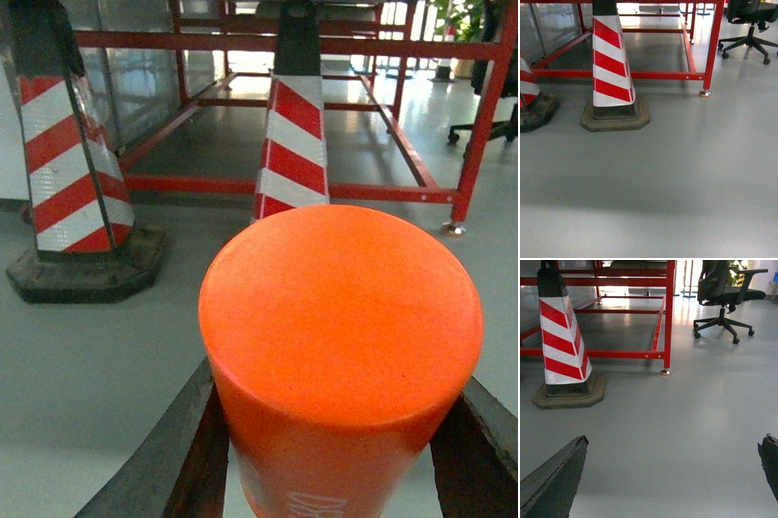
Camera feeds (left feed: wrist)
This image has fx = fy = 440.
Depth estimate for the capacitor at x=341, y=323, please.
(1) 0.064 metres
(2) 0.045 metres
(1)
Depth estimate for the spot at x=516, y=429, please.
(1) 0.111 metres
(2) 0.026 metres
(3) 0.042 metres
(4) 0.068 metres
(4)
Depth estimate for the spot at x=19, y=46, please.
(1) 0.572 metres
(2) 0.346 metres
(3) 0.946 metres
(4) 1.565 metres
(3)
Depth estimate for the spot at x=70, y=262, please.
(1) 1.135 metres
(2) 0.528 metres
(1)
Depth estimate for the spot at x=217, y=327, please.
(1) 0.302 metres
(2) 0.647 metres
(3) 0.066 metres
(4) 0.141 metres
(3)
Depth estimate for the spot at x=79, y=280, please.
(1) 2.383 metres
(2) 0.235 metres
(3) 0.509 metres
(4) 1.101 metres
(4)
